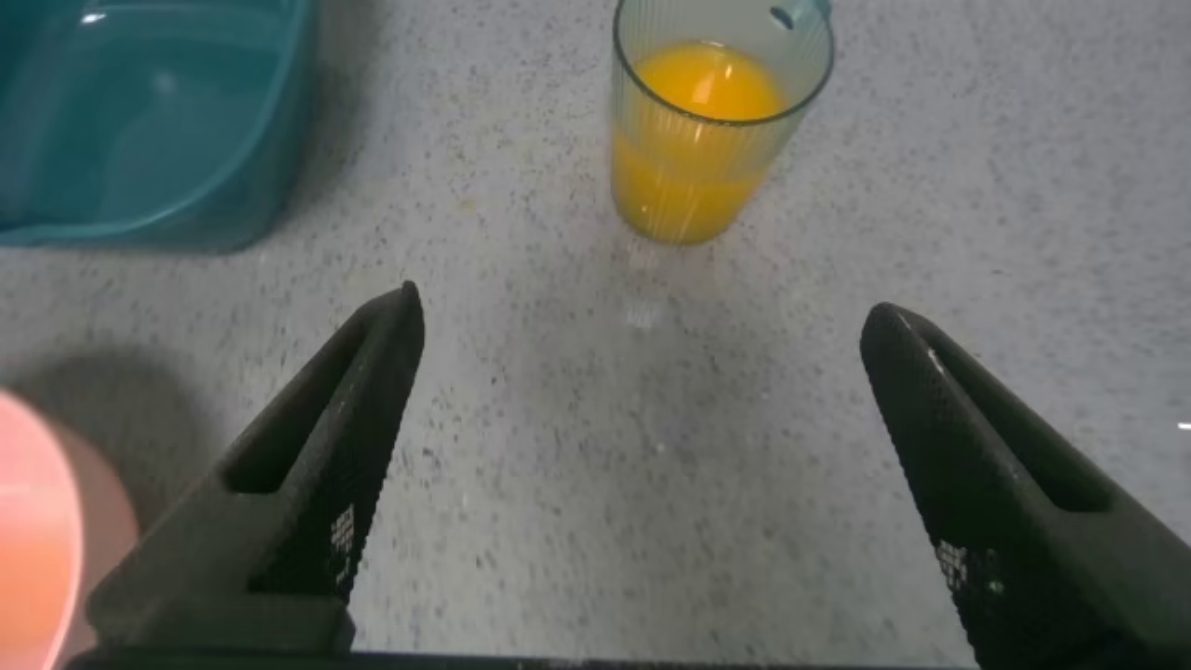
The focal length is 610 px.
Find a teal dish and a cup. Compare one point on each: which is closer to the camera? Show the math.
Teal dish: pixel (155, 86), depth ≈ 33.2 cm
Cup: pixel (721, 71), depth ≈ 26.2 cm
Comparison: 26.2 < 33.2
Answer: cup
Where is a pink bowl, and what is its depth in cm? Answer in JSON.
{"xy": [43, 512], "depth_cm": 24.3}
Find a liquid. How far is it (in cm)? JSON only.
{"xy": [689, 175], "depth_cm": 25.0}
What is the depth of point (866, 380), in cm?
29.7
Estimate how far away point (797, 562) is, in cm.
26.9
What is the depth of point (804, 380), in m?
0.296
